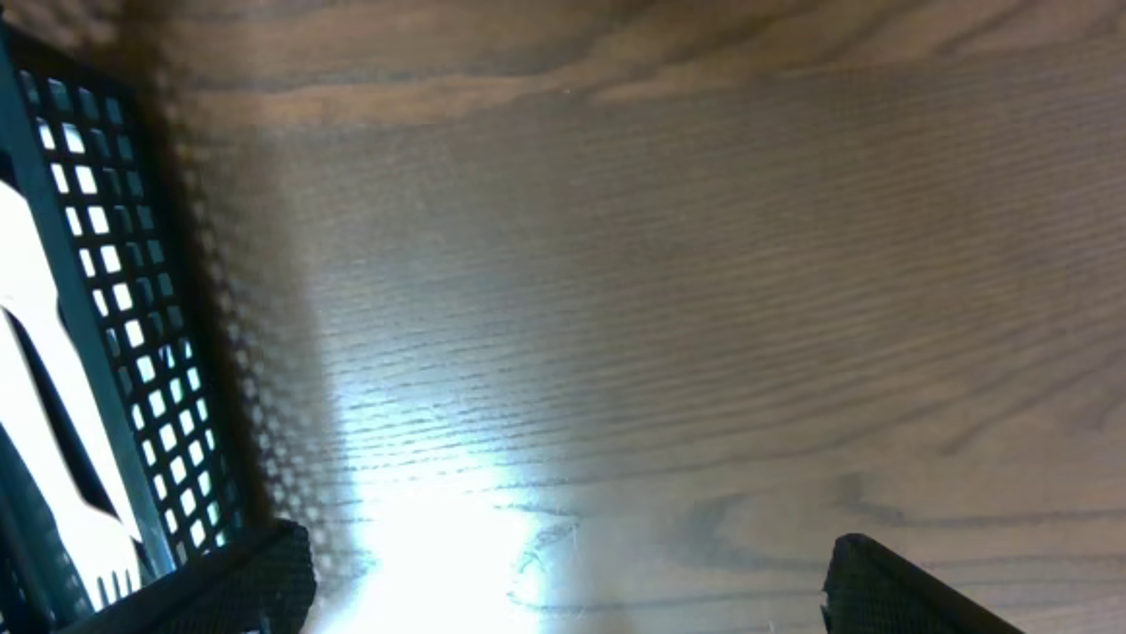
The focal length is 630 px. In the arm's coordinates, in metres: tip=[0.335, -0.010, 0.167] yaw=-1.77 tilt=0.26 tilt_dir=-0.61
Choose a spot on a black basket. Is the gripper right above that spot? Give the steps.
Black basket: at (47, 126)
Going straight down, the gripper lands at: (521, 348)
Offset right in the image ≈ -0.134 m
Offset up in the image ≈ 0.078 m
Image right, in the arm's axes = (cos(yaw), sin(yaw)) = (cos(-1.77), sin(-1.77)) = (-0.198, -0.980)
Image up, in the arm's axes = (-sin(yaw), cos(yaw)) = (0.980, -0.198)
Move = offset right × image right + offset up × image up = -0.134 × (-0.198, -0.980) + 0.078 × (0.980, -0.198) = (0.103, 0.116) m
Target = tip + move = (0.335, -0.010) + (0.103, 0.116) = (0.438, 0.106) m
Distance to move = √(0.103² + 0.116²) = 0.155 m
Lined up (within 0.02 m)? 0.155 ≥ 0.02, so no
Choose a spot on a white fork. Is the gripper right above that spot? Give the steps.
White fork: at (97, 543)
Going straight down, the gripper lands at: (521, 348)
Offset right in the image ≈ -0.179 m
Offset up in the image ≈ -0.080 m
Image right, in the arm's axes = (cos(yaw), sin(yaw)) = (cos(-1.77), sin(-1.77)) = (-0.198, -0.980)
Image up, in the arm's axes = (-sin(yaw), cos(yaw)) = (0.980, -0.198)
Move = offset right × image right + offset up × image up = -0.179 × (-0.198, -0.980) + (-0.080) × (0.980, -0.198) = (-0.043, 0.191) m
Target = tip + move = (0.335, -0.010) + (-0.043, 0.191) = (0.292, 0.181) m
Distance to move = √((-0.043)² + 0.191²) = 0.196 m
Lined up (within 0.02 m)? 0.196 ≥ 0.02, so no
